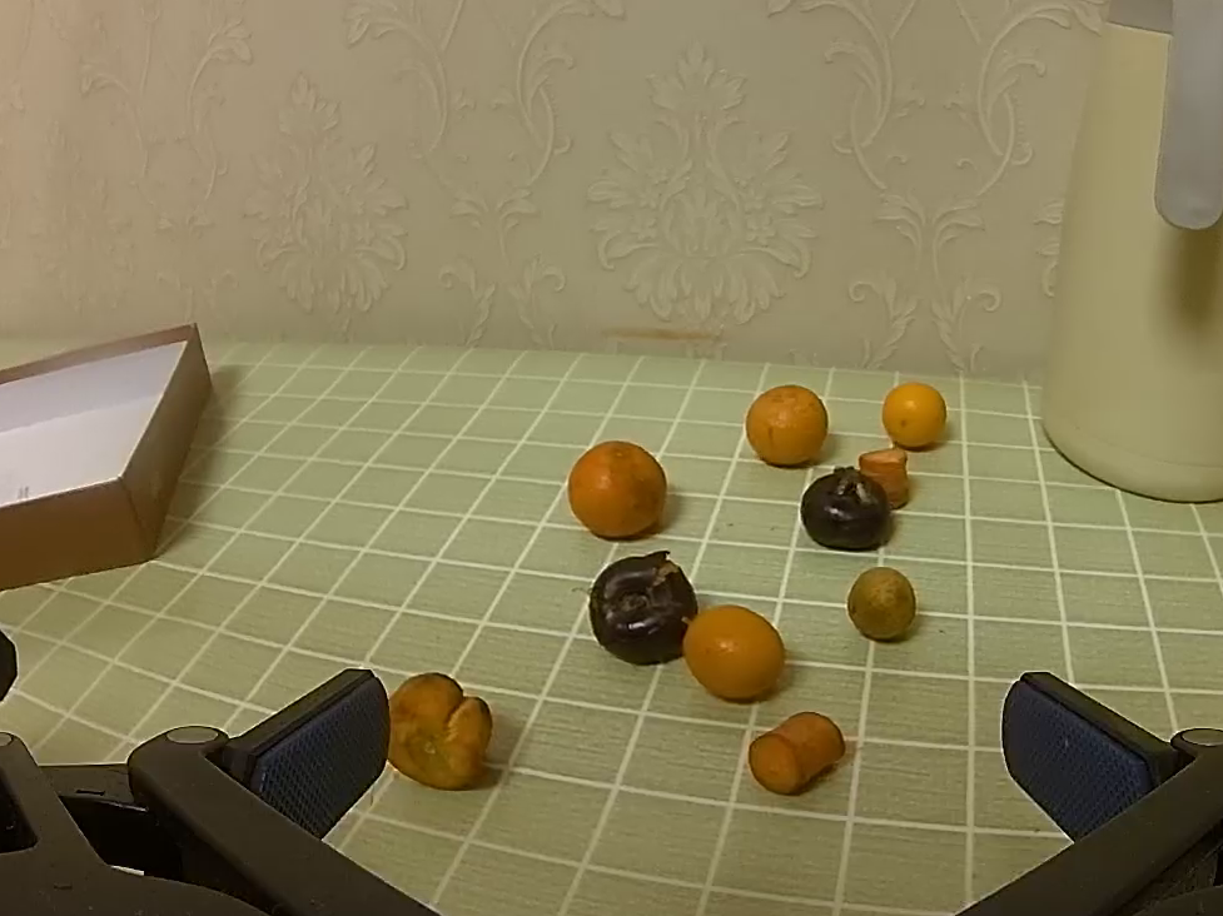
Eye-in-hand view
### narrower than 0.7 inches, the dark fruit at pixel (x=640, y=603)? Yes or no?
no

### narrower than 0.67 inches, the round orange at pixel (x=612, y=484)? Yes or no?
no

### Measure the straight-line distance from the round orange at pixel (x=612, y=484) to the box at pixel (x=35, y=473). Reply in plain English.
They're about 14.7 inches apart.

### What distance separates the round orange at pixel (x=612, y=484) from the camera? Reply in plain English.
It's about 15.1 inches away.

